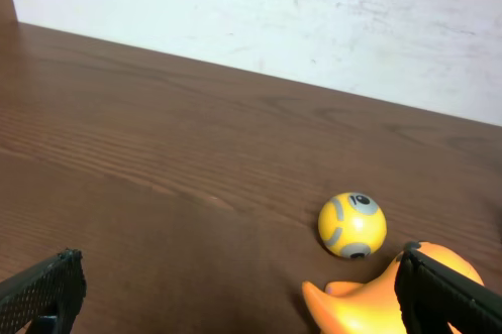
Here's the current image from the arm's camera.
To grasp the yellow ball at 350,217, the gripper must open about 5.6cm.
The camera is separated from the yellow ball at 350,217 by 27.3cm.
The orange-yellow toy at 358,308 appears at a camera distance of 20.2cm.
